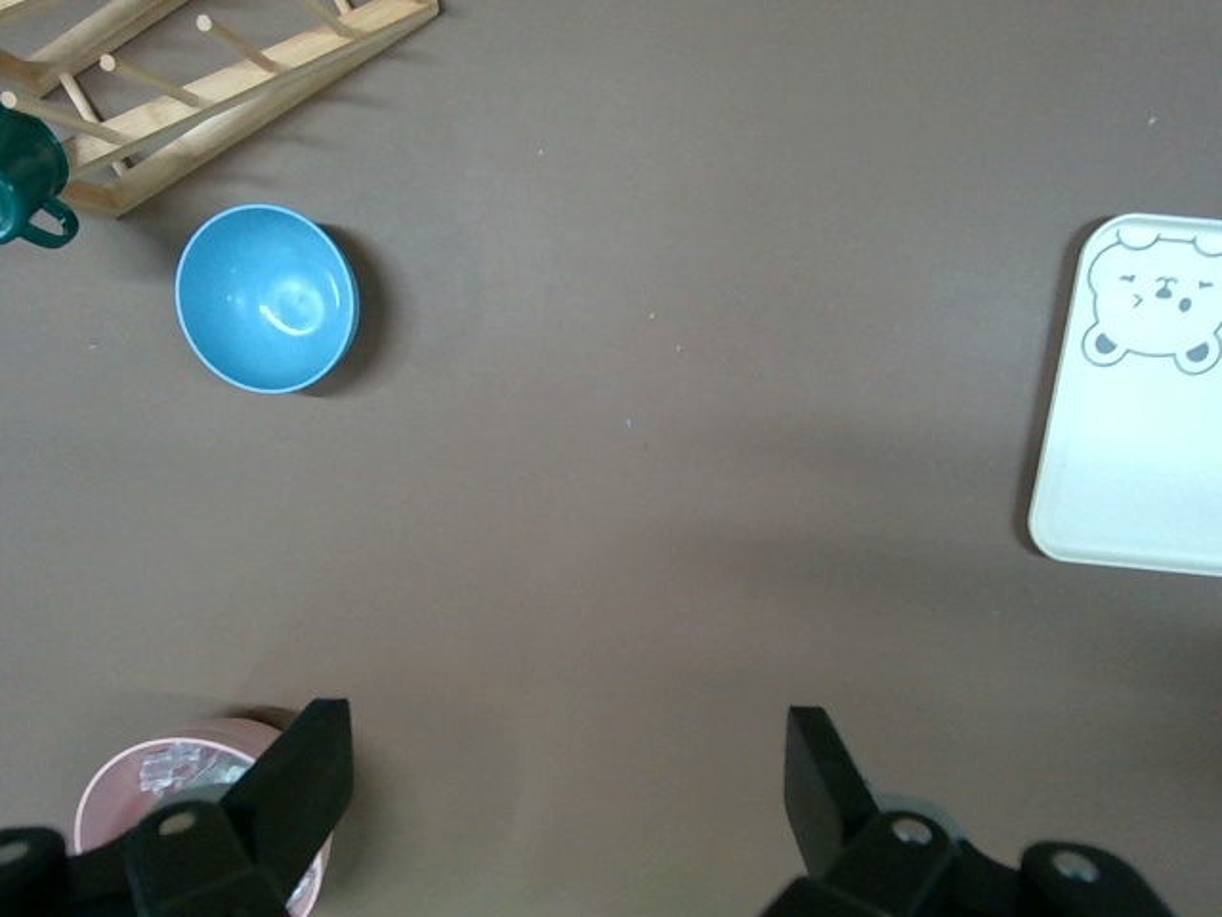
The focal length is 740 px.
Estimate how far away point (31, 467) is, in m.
0.62
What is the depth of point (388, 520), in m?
0.62
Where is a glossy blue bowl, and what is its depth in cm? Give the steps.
Location: (264, 287)
Opposite edges: (202, 361), (327, 237)
Apparent span = sqrt((327 - 202)^2 + (361 - 237)^2) = 176 px
Actual span ≈ 13.4 cm
Depth = focal length * actual span / apparent span = 740 * 13.4 / 176 = 56.3 cm
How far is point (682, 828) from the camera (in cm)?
65.5
